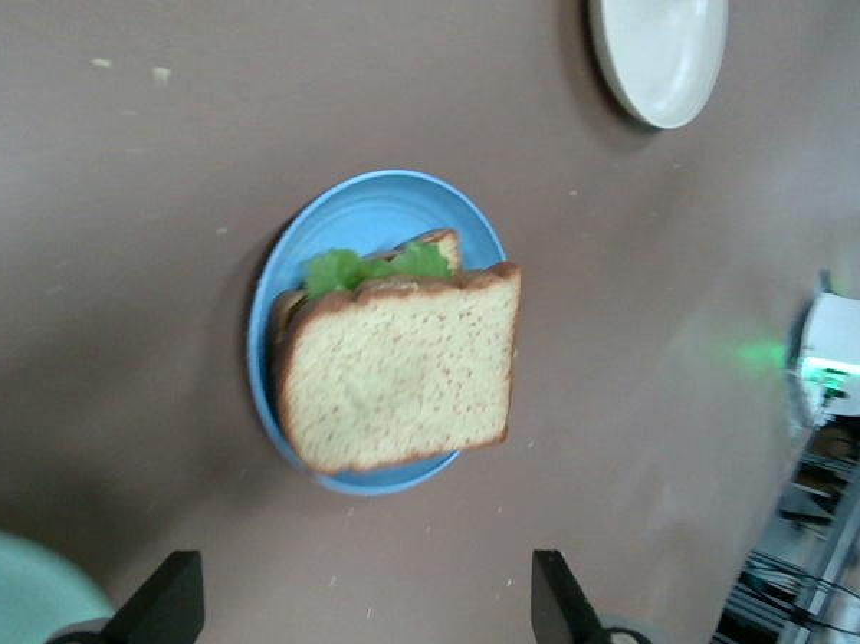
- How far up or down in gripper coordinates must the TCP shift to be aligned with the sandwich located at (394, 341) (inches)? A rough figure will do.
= up: 2
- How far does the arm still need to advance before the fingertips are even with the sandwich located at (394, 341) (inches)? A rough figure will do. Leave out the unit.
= 6
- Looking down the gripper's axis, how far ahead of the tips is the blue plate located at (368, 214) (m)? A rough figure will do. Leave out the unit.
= 0.19
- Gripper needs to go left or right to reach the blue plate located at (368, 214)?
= left
